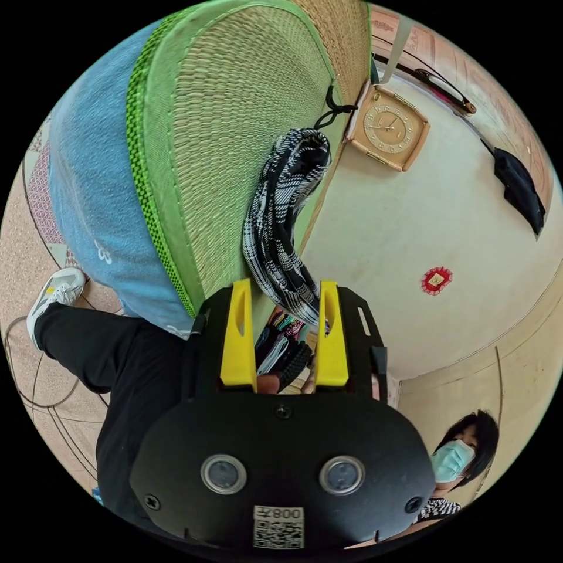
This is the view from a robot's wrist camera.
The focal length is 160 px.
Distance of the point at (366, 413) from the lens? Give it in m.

roughly 0.044 m

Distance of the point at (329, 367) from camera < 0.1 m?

yes

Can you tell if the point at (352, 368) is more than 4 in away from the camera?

no

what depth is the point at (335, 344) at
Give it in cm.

roughly 7.5 cm

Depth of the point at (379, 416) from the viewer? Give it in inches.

roughly 1.7 in

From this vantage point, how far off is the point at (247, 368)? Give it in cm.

roughly 6.6 cm

